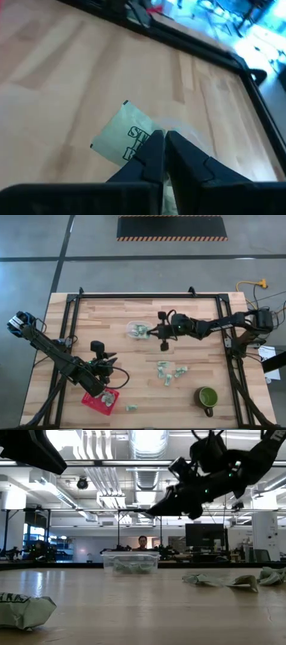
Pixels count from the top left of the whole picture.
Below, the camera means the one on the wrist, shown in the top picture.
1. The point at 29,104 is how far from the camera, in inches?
About 10.1 inches.
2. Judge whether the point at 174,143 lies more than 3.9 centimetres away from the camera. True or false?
True.
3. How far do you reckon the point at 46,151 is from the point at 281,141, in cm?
About 38.9 centimetres.
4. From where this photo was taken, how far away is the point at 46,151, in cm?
About 22.4 centimetres.
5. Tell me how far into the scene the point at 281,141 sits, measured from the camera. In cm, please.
About 37.5 centimetres.
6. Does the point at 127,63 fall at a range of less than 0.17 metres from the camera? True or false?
False.
